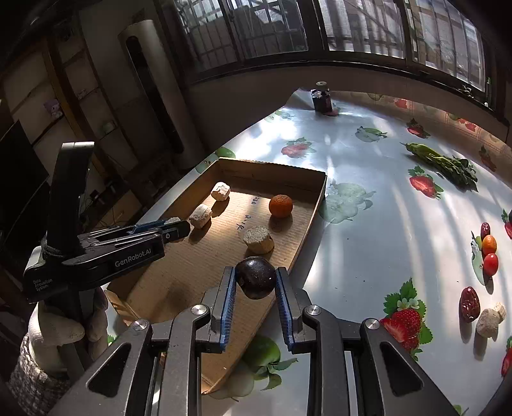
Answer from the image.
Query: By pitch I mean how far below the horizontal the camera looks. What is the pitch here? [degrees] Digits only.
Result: 44
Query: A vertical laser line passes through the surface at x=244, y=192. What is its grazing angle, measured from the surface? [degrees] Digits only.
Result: 90
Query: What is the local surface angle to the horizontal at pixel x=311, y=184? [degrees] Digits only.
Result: 75
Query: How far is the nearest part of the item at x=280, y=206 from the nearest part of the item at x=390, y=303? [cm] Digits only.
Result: 15.9
